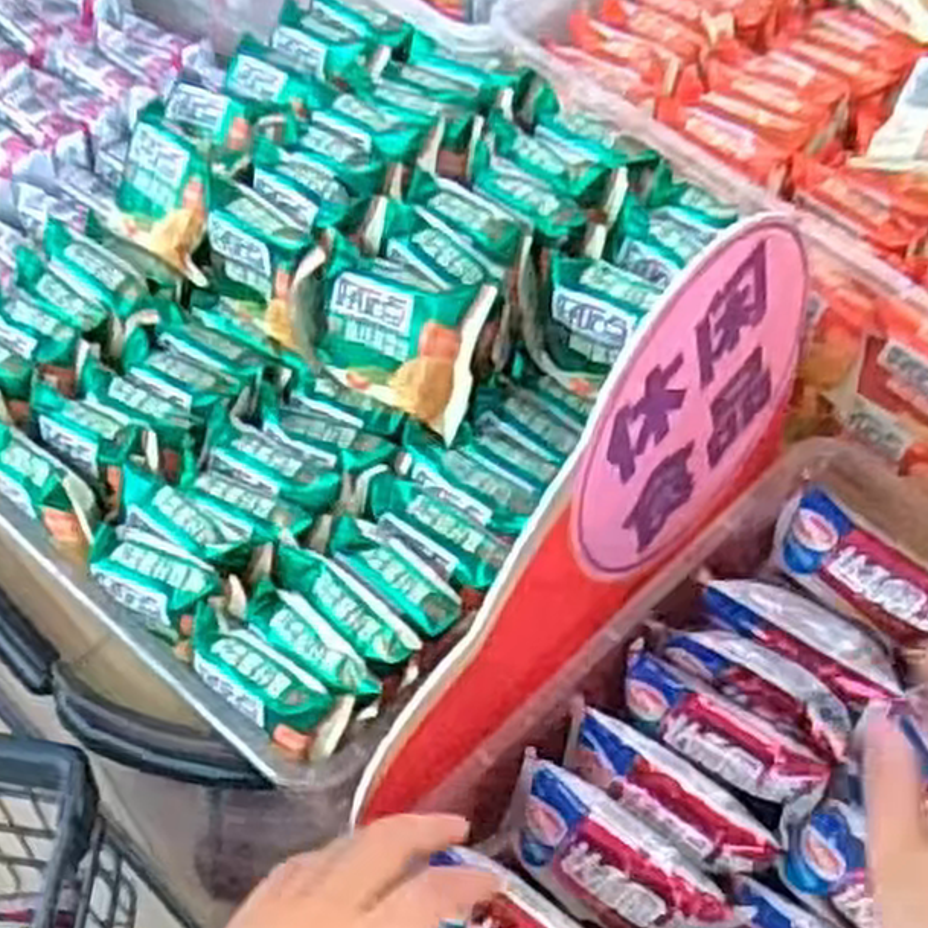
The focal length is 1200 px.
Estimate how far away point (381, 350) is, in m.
0.49
